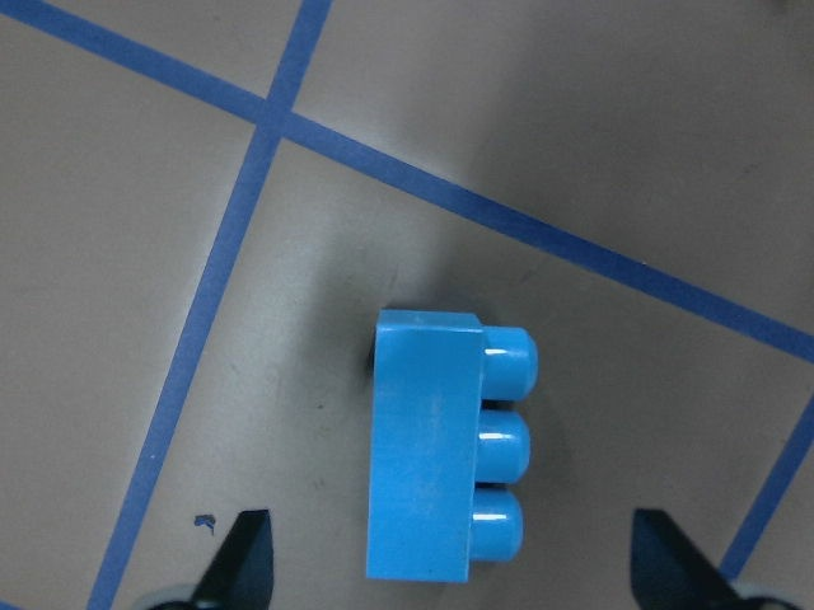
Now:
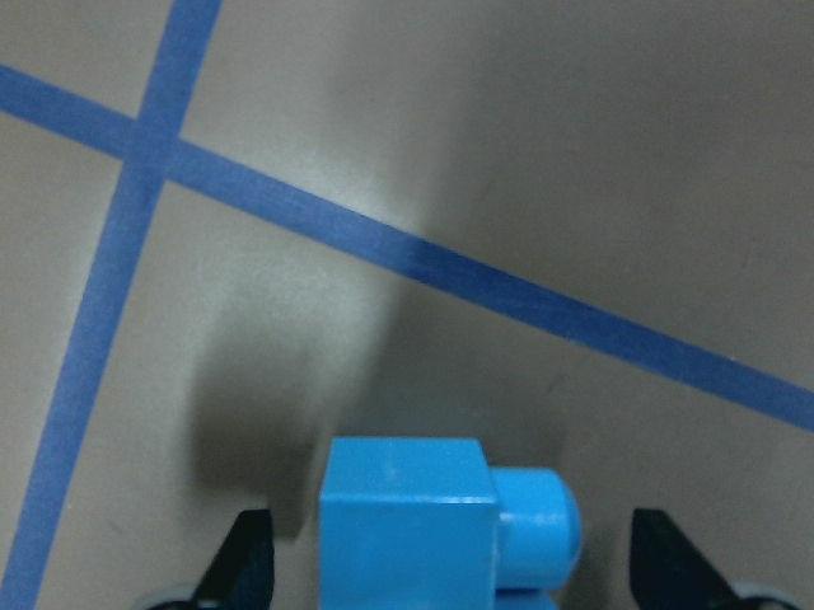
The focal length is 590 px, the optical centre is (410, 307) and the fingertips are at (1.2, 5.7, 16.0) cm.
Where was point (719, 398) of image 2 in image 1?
[634, 290]
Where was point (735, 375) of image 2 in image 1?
[646, 274]
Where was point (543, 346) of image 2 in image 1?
[518, 251]
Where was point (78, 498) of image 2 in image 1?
[213, 348]
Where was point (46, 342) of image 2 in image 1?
[198, 239]
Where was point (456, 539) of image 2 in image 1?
[457, 355]
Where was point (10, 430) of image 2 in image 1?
[171, 299]
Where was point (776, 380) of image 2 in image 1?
[673, 279]
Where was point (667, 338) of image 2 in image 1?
[599, 248]
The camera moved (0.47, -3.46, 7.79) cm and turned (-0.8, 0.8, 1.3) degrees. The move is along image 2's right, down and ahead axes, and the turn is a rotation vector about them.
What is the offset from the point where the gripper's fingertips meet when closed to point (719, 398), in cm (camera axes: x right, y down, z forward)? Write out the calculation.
Same point in image 1: (634, 290)
Lens distortion: small
Without the rotation = (634, 290) rotated by (0.8, -0.8, -1.3) degrees = (624, 277)
Shift in y = 277 - 398 = -121 px
Pixels from centre = 277 - 307 = -30 px
Depth = (focal length × move down - pixels from centre × move ahead) / shift = (590 × (-3.46) - (-30) × 7.79) / (-121) = (-2041.4 - (-233.7)) / (-121) = -1807.7 / (-121) = 14.9 cm
Right of the camera = (x - centre x) × depth / focal length = (719 - 410) × 14.9 / 590 = 7.8 cm
Down from the camera = (y - centre y) × depth / focal length = (398 - 307) × 14.9 / 590 = 2.3 cm
From the fingertips = (right, down, depth) - fingertips = (7.8, 2.3, 14.9) - (1.2, 5.7, 16.0) = (6.6, -3.4, -1.1) cm
Between the fingers? no
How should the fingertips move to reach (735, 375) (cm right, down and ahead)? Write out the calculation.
Same point in image 1: (646, 274)
Lens distortion: small
Without the rotation = (646, 274) rotated by (0.8, -0.8, -1.3) degrees = (636, 261)
Shift in y = 261 - 375 = -114 px
Pixels from centre = 261 - 307 = -46 px
Depth = (focal length × move down - pixels from centre × move ahead) / shift = (590 × (-3.46) - (-46) × 7.79) / (-114) = (-2041.4 - (-358.34)) / (-114) = -1683.06 / (-114) = 14.8 cm
Right of the camera = (x - centre x) × depth / focal length = (735 - 410) × 14.8 / 590 = 8.2 cm
Down from the camera = (y - centre y) × depth / focal length = (375 - 307) × 14.8 / 590 = 1.7 cm
From the fingertips = (right, down, depth) - fingertips = (8.2, 1.7, 14.8) - (1.2, 5.7, 16.0) = (7.0, -4.0, -1.2) cm
Between the fingers? no
